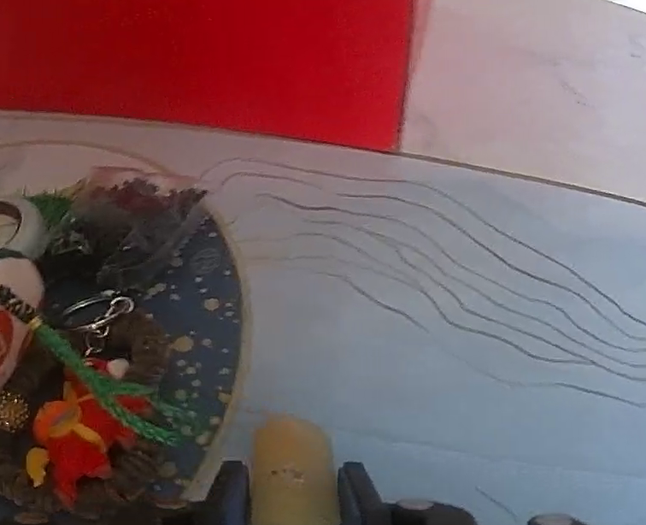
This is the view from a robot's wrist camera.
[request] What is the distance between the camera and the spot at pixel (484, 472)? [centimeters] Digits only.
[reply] 18.5
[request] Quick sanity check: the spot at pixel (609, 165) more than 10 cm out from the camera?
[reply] Yep
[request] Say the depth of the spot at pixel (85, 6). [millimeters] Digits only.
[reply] 258
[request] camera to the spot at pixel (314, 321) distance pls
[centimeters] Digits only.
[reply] 22.5
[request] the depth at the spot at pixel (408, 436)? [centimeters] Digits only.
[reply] 19.4
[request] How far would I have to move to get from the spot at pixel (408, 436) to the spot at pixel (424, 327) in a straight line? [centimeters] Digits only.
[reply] 4.5
